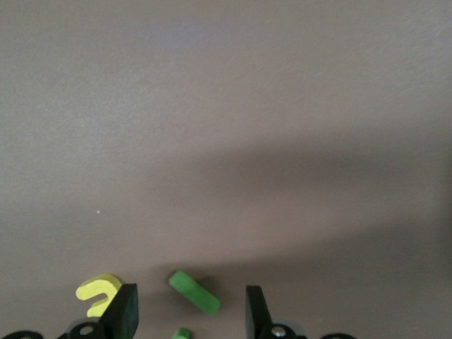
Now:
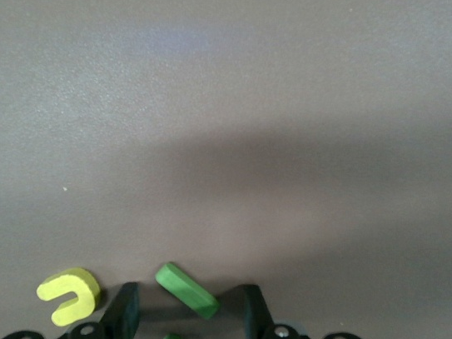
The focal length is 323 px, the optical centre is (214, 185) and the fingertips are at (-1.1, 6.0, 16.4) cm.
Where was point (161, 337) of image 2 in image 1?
[173, 329]
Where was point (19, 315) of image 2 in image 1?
[62, 311]
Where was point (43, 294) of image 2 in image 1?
[80, 295]
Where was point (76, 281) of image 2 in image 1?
[107, 284]
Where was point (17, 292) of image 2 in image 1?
[59, 293]
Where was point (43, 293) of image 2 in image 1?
[81, 294]
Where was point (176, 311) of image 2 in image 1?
[186, 308]
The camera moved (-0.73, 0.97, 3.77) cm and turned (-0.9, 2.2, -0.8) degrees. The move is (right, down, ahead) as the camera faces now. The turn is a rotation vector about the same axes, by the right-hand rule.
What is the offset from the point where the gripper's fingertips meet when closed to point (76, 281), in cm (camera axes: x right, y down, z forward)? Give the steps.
Same point in image 1: (107, 284)
Lens distortion: small
Corrected for the turn = (107, 284) rotated by (0.9, -2.2, 0.8) degrees = (92, 278)
Parallax in x = 92 - 76 = 16 px
Pixels from centre = 92 - 214 = -122 px
Depth = (focal length × move right - pixels from centre × move ahead) / parallax = (323 × (-0.73) - (-122) × 3.77) / 16 = (-235.79 - (-459.94)) / 16 = 224.15 / 16 = 14.0 cm
Right of the camera = (x - centre x) × depth / focal length = (76 - 214) × 14.0 / 323 = -6.0 cm
Down from the camera = (y - centre y) × depth / focal length = (281 - 185) × 14.0 / 323 = 4.2 cm
Offset = (right, down, depth) - fingertips = (-6.0, 4.2, 14.0) - (-1.1, 6.0, 16.4) = (-4.9, -1.8, -2.4) cm
Is that point where the fingertips would close? no
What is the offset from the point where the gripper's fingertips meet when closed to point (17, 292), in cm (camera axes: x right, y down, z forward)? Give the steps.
Same point in image 1: (59, 293)
Lens distortion: small
Corrected for the turn = (59, 293) rotated by (0.9, -2.2, 0.8) degrees = (43, 287)
Parallax in x = 43 - 17 = 26 px
Pixels from centre = 43 - 214 = -171 px
Depth = (focal length × move right - pixels from centre × move ahead) / parallax = (323 × (-0.73) - (-171) × 3.77) / 26 = (-235.79 - (-644.67)) / 26 = 408.88 / 26 = 15.7 cm
Right of the camera ≈ -9.7 cm
Down from the camera ≈ 5.3 cm
Offset = (right, down, depth) - fingertips = (-9.7, 5.3, 15.7) - (-1.1, 6.0, 16.4) = (-8.6, -0.7, -0.7) cm
Is that point where the fingertips would close? no
